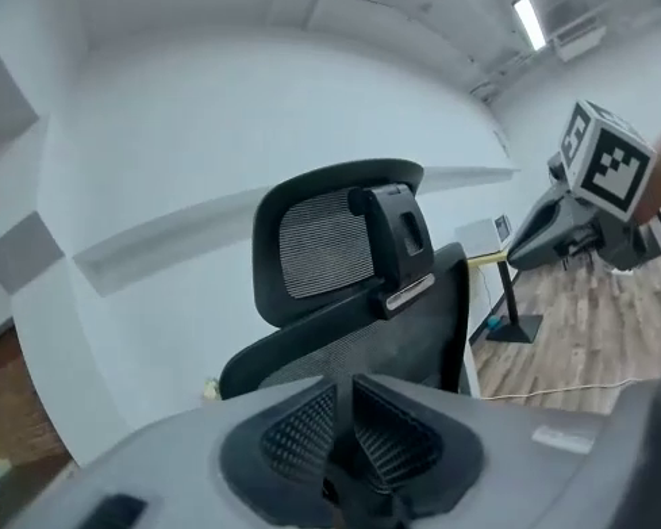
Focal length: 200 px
[request] Estimate the distance that separates the spot at (417, 126) and the spot at (396, 141). (in meters) No need to be exact.
[reply] From the spot at (417, 126) to the spot at (396, 141) it is 0.4 m.
[request] Which is nearer in depth, the spot at (434, 341) or the spot at (368, 118)?
[reply] Comparing the spot at (434, 341) and the spot at (368, 118), the smaller distance from the camera belongs to the spot at (434, 341).
[request] Depth comparison between the spot at (396, 141) and the spot at (302, 190): which is farther?
[reply] In terms of distance to the camera, between the spot at (396, 141) and the spot at (302, 190) the larger belongs to the spot at (396, 141).
[request] Where along the depth axis is the spot at (460, 163), counting from the camera (meters)? No need to be exact.
[reply] From the lens, the spot at (460, 163) is about 1.6 m away.
[request] Say how far the spot at (460, 163) is from the spot at (434, 341). (in meters) No need to be exact.
[reply] The vector from the spot at (460, 163) to the spot at (434, 341) has a length of 2.0 m.
